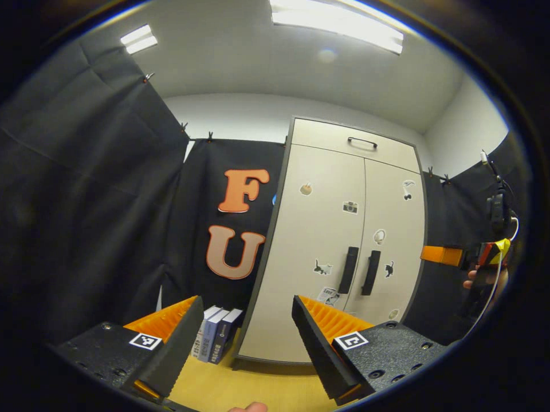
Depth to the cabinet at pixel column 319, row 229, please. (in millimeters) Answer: I'd estimate 507 millimeters.
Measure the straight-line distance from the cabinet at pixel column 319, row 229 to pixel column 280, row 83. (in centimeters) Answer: Best guess: 216.7 centimeters.
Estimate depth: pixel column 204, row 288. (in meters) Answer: It's 0.956 meters away.
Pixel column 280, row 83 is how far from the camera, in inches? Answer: Pixel column 280, row 83 sits about 69.8 inches away.
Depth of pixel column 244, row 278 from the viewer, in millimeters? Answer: I'd say 954 millimeters.
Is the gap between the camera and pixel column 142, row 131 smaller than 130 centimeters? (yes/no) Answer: Yes
